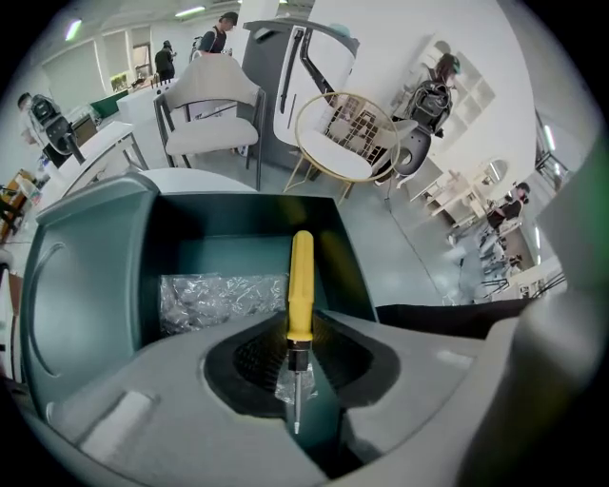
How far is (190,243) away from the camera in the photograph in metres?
0.13

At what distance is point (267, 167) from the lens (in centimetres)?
114.5

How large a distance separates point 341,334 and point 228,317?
9.0cm

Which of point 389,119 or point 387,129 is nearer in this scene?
point 389,119

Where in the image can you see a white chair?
(212, 104)

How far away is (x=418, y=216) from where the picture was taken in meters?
1.53

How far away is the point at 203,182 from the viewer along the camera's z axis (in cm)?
15.5

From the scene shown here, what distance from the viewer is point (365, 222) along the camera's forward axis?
3.973 feet

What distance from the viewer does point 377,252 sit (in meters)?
1.08

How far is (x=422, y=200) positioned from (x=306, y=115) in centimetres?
217.1

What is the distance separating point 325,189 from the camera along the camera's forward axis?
1233 millimetres

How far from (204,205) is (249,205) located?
3.8cm

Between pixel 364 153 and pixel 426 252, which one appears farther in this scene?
pixel 426 252

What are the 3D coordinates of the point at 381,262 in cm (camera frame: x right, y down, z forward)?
(63.5, 17.1, 104.7)

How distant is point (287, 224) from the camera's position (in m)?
0.15

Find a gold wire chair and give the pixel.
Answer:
(346, 134)

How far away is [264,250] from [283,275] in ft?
0.11

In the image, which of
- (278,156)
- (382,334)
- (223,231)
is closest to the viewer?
(382,334)

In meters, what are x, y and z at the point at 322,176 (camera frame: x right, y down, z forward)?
(0.200, -0.612, 1.291)
